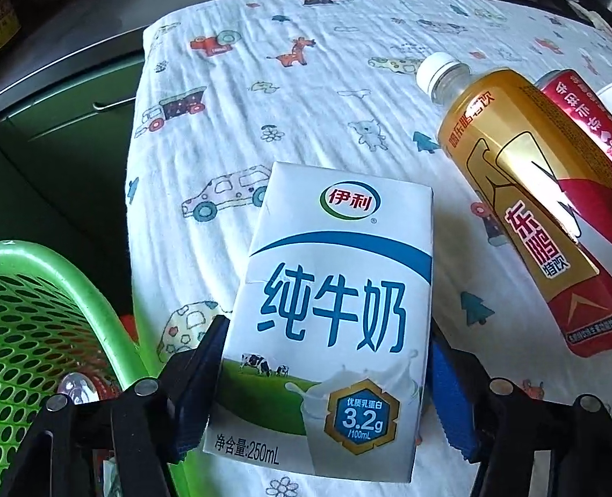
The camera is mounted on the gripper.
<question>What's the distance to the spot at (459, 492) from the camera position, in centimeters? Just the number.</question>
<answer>10.5</answer>
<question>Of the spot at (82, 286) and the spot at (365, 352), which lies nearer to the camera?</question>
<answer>spot at (365, 352)</answer>
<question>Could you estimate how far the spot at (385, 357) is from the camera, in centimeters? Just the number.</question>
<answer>9.3</answer>
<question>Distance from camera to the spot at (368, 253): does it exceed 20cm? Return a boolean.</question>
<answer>False</answer>
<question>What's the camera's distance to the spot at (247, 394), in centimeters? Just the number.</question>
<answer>9.0</answer>
